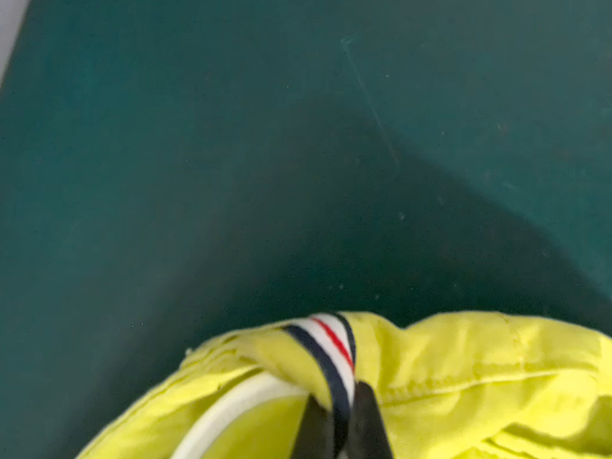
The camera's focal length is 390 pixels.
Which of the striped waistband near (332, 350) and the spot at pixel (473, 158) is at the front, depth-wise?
striped waistband near (332, 350)

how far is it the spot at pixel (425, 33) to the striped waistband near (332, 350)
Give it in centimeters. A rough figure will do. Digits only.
12

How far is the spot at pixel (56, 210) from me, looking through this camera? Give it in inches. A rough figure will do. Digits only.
7

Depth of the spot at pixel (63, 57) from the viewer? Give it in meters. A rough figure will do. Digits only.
0.17

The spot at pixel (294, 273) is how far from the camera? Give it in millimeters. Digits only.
167

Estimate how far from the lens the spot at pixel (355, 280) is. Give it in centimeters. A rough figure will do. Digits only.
16

